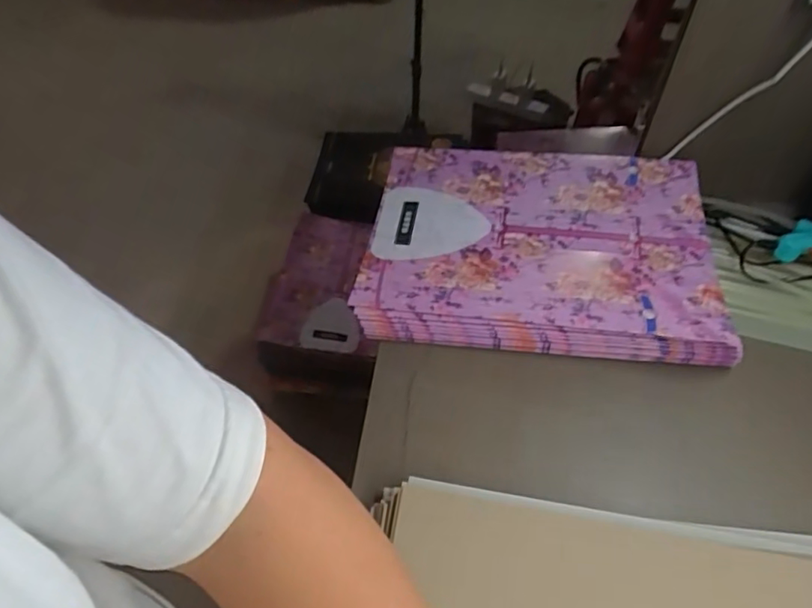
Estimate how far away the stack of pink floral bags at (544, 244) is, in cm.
69.3
